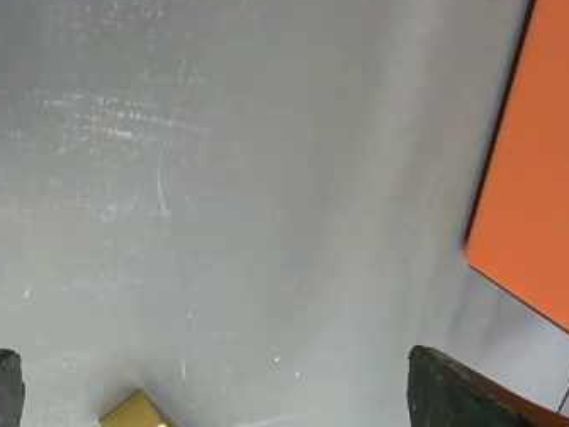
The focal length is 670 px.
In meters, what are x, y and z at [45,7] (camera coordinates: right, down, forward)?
(-0.067, -0.057, 0.185)

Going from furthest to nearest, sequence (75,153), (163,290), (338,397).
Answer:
(338,397) → (163,290) → (75,153)

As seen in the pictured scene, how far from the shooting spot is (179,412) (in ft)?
0.961

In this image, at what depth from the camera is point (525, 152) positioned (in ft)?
1.018

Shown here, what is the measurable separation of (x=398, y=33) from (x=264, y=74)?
6.0cm

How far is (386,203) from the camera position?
1.008 ft

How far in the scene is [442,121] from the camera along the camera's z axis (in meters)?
0.304

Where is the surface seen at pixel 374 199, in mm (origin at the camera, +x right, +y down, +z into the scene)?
(39, -5, 301)

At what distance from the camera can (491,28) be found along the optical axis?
0.294 meters

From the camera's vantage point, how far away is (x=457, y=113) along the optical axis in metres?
0.307

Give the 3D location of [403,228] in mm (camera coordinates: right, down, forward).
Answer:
(55, 8, 323)

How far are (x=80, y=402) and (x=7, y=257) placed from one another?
0.256 ft

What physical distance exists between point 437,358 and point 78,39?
0.135 metres

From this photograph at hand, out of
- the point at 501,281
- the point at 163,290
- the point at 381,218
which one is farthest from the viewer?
the point at 501,281

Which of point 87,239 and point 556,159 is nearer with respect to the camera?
point 87,239

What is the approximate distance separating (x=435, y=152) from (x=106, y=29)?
0.546 ft

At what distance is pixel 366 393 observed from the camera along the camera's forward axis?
37.4cm

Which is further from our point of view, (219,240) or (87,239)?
(219,240)

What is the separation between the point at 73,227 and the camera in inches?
8.67

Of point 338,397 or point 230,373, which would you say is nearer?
point 230,373

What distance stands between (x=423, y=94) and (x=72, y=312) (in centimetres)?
16.8

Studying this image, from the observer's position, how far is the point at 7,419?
131 mm

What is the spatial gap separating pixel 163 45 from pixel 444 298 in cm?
22.7
